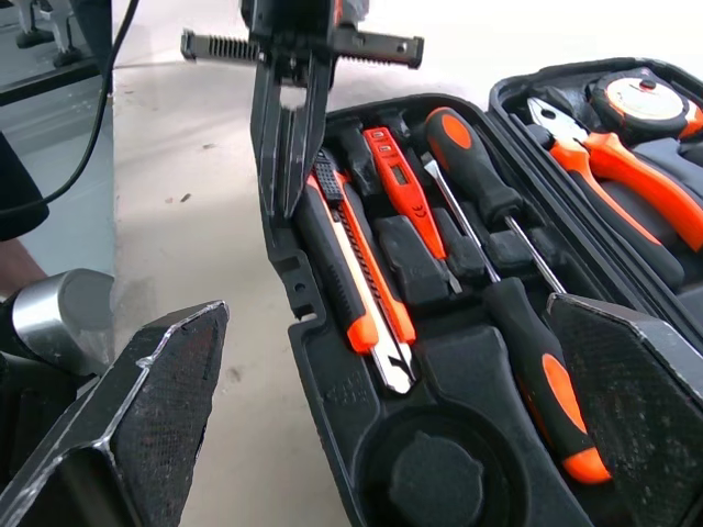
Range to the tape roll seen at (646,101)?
0.255 m.
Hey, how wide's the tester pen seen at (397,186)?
0.018 m.
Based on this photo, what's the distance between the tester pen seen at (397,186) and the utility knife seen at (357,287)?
0.070 m.
